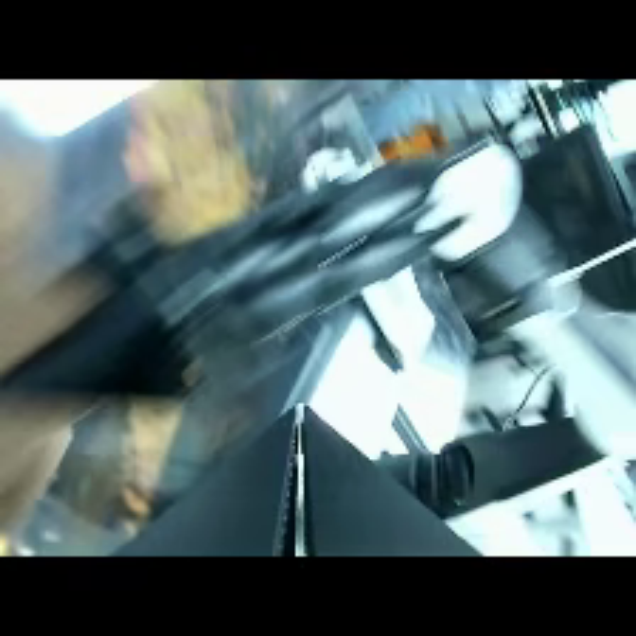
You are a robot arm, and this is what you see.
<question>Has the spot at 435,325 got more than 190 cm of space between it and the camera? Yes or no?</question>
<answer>No.</answer>
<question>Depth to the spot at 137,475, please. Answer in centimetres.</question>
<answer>60.6 cm.</answer>
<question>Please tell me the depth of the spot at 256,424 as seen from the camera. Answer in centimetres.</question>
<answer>73.9 cm.</answer>
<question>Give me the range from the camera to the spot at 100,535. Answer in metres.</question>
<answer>0.571 m.</answer>
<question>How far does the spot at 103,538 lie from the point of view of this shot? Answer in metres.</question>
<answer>0.572 m.</answer>
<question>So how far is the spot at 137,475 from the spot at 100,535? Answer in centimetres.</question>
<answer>5.9 cm.</answer>
